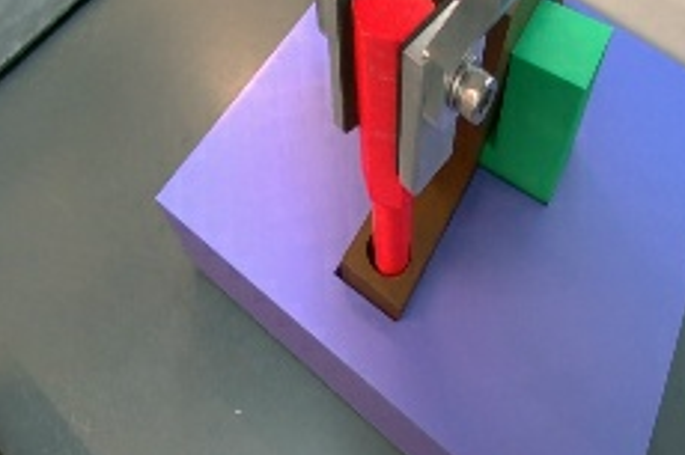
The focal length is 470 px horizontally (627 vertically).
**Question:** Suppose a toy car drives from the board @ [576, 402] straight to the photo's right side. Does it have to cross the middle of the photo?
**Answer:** No

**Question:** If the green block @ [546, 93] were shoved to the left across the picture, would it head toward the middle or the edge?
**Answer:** The middle

